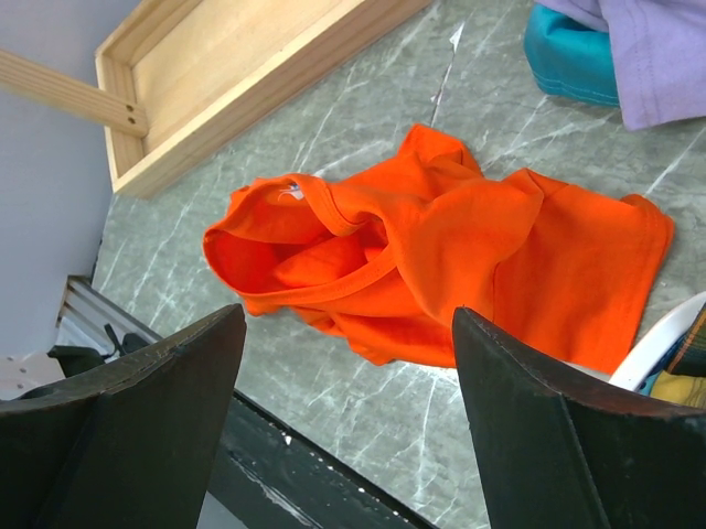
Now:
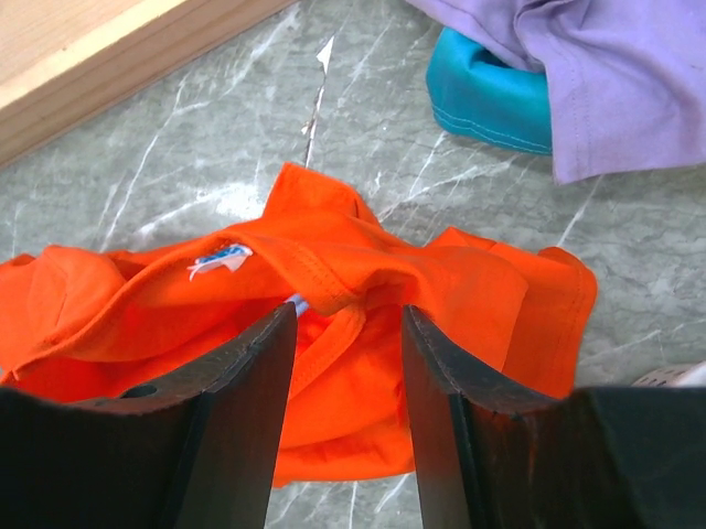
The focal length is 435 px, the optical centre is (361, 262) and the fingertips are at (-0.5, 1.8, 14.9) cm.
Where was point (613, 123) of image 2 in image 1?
[677, 71]
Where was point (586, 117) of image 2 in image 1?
[649, 67]
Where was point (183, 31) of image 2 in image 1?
[354, 30]
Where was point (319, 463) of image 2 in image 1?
[405, 346]
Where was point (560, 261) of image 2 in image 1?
[629, 204]
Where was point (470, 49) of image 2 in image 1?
[551, 18]
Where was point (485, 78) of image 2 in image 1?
[560, 41]
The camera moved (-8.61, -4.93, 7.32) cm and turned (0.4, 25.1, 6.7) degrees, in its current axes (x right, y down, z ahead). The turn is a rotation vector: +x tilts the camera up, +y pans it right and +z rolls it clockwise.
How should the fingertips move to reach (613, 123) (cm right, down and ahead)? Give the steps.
Match in image 1: (677, 71)
Lens distortion: small
Corrected for the turn = (677, 71) rotated by (-0.4, -25.1, -6.7) degrees = (426, 87)
Disparity in x = 426 - 613 = -187 px
Pixels from centre = 426 - 361 = 65 px
Depth = (focal length * move right - pixels from centre * move ahead) / disparity = (435 * (-8.61) - 65 * 7.32) / (-187) = (-3745.35 - 475.8) / (-187) = -4221.15 / (-187) = 22.6 cm
Right of the camera: about 13.3 cm
Down from the camera: about -7.3 cm
From the fingertips = (right, down, depth) - fingertips = (13.3, -7.3, 22.6) - (-0.5, 1.8, 14.9) = (13.8, -9.1, 7.7) cm
Between the fingers? no
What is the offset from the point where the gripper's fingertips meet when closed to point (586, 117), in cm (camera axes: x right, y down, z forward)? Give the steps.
Match in image 1: (649, 67)
Lens distortion: small
Corrected for the turn = (649, 67) rotated by (-0.4, -25.1, -6.7) degrees = (406, 82)
Disparity in x = 406 - 586 = -180 px
Pixels from centre = 406 - 361 = 45 px
Depth = (focal length * move right - pixels from centre * move ahead) / disparity = (435 * (-8.61) - 45 * 7.32) / (-180) = (-3745.35 - 329.4) / (-180) = -4074.75 / (-180) = 22.6 cm
Right of the camera: about 11.8 cm
Down from the camera: about -7.7 cm
From the fingertips = (right, down, depth) - fingertips = (11.8, -7.7, 22.6) - (-0.5, 1.8, 14.9) = (12.3, -9.5, 7.7) cm
Between the fingers? no
